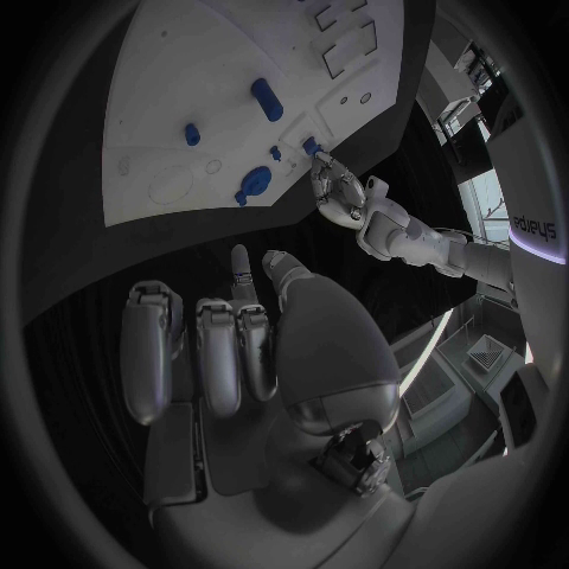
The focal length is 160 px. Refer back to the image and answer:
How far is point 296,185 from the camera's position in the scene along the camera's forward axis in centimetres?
41.8

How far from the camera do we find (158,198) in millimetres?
169

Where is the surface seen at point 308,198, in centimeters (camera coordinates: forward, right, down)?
(58.7, 11.2, -26.9)

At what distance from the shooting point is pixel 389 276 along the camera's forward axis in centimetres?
108.1

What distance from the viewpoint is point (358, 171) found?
1.810 feet

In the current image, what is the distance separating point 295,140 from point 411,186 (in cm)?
161.3

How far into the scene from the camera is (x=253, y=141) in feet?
0.619

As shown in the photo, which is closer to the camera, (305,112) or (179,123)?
(179,123)

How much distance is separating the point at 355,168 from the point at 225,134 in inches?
21.61

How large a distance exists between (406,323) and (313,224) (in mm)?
1136

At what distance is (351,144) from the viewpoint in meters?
0.329

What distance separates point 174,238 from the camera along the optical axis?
0.952 ft

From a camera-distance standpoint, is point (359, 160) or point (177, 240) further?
point (359, 160)

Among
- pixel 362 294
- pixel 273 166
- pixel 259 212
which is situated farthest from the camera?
pixel 362 294

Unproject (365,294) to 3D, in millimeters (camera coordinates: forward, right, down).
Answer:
(1064, 622, 59)

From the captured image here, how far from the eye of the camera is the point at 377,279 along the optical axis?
1064 mm

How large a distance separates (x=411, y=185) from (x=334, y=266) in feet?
3.661

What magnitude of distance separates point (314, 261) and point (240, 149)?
0.855 meters

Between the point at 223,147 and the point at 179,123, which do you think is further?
the point at 223,147

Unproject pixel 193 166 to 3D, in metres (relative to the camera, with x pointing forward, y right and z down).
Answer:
(0.169, -0.112, -0.122)

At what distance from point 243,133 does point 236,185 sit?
0.358ft

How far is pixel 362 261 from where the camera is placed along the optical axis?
1.029 m

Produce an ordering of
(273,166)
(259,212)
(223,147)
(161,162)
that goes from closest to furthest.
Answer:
(161,162), (223,147), (273,166), (259,212)
